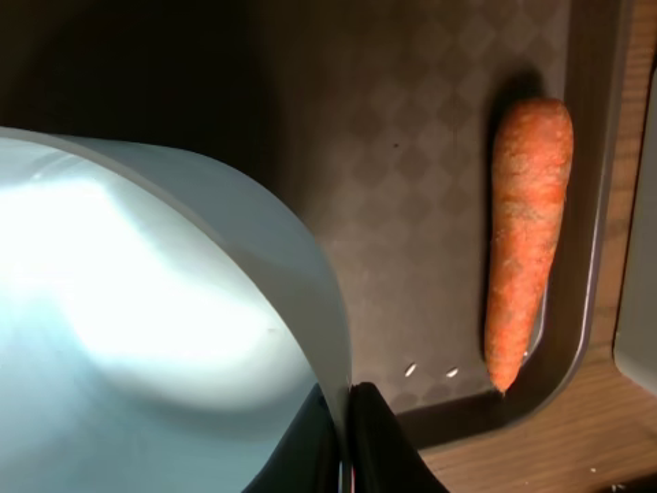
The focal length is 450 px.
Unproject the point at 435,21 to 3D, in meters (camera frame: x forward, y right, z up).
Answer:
(0.157, 0.038, 0.080)

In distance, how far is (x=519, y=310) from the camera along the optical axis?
0.602 feet

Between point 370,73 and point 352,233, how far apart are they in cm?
6.0

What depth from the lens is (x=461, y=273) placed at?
0.638 feet

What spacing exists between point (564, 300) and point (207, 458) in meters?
0.17

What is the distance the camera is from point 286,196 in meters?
0.17

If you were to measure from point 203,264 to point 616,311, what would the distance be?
0.21 m

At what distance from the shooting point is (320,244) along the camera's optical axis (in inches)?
6.99

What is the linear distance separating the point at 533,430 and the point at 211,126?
228 mm

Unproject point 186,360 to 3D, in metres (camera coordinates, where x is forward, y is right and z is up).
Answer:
(0.161, -0.051, -0.041)

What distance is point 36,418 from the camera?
0.14m

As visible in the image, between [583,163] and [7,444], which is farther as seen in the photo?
[583,163]

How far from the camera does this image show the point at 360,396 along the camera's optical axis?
3.29 inches

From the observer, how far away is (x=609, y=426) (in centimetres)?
25.3

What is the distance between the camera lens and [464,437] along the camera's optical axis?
0.21 metres

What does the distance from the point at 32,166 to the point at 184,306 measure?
0.07 metres

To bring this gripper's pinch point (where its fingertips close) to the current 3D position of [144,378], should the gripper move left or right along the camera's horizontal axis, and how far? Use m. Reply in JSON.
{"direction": "left", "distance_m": 0.068}

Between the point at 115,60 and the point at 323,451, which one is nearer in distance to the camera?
the point at 323,451

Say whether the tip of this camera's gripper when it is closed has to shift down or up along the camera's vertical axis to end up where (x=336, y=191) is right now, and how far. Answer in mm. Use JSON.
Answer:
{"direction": "up", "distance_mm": 55}

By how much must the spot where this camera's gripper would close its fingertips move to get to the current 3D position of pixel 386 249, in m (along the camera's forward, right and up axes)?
(0.089, 0.023, 0.033)

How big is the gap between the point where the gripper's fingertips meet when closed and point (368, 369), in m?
0.11

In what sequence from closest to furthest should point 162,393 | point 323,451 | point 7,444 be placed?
point 323,451 < point 7,444 < point 162,393

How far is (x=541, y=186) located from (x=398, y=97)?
0.06 m

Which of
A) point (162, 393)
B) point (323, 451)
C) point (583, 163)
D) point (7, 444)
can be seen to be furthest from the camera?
point (583, 163)

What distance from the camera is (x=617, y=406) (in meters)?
0.25

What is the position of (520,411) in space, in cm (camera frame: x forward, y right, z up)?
(21.4, 9.4, -8.1)

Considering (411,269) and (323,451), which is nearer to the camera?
(323,451)
